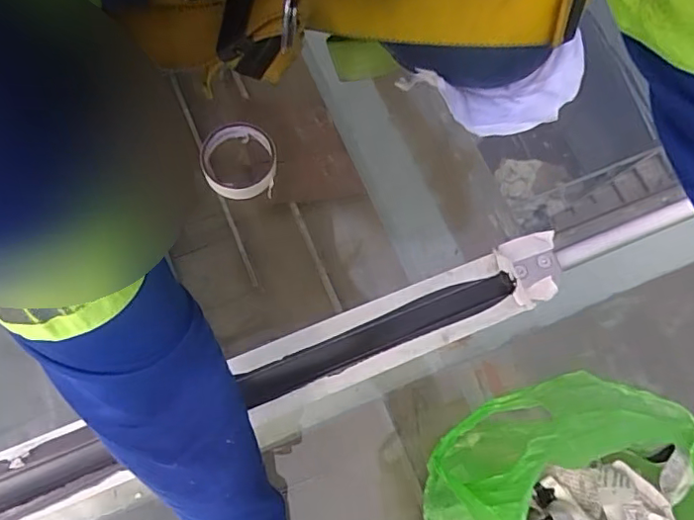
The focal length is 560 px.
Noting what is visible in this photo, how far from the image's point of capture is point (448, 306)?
24.43 inches

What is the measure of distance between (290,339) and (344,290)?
1.941 ft

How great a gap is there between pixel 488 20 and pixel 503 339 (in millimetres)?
628

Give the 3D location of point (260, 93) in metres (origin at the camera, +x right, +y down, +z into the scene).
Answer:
(-0.200, -0.387, 1.294)

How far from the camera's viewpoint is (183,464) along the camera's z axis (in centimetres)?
35.6

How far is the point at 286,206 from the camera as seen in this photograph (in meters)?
1.23

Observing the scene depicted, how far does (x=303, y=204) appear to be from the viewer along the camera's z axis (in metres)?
1.22

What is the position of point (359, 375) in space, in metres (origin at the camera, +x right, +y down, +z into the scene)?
(0.013, 0.121, 0.593)

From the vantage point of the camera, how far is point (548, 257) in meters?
0.63

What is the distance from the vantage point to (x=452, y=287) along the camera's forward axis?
0.63 meters

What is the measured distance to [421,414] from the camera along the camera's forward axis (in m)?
1.07

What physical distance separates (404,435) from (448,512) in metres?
0.62

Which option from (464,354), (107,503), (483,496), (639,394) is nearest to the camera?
(483,496)

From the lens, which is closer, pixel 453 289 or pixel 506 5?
pixel 506 5

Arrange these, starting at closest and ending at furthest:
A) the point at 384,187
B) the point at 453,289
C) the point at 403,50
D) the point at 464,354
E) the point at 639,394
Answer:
the point at 639,394 < the point at 403,50 < the point at 453,289 < the point at 464,354 < the point at 384,187

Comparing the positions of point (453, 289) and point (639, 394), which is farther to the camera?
point (453, 289)

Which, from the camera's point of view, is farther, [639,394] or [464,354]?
[464,354]

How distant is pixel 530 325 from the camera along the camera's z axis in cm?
95.9

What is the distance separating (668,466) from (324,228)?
2.751 ft

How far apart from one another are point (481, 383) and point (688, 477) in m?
0.62

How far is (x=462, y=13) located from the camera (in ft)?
1.49

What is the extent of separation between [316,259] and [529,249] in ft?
2.07

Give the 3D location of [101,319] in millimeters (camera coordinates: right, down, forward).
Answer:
(-125, 31, 279)
